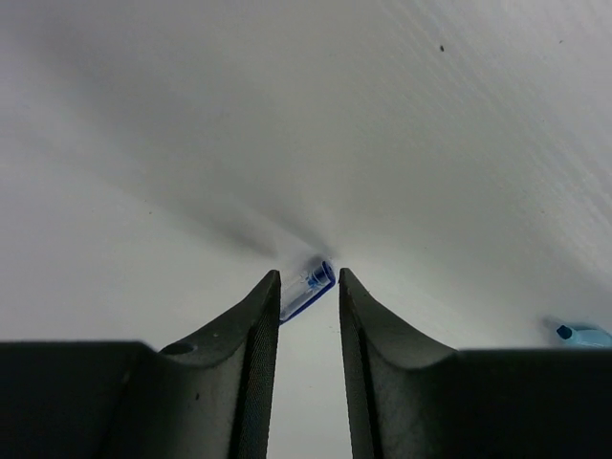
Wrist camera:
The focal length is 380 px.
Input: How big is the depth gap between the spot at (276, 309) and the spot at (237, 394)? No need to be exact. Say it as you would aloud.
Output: sixty-five millimetres
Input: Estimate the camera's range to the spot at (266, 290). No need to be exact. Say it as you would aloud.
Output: one hundred eighteen millimetres
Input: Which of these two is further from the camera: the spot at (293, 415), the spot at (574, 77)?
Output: the spot at (293, 415)
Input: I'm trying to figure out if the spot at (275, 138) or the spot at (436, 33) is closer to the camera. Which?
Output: the spot at (436, 33)
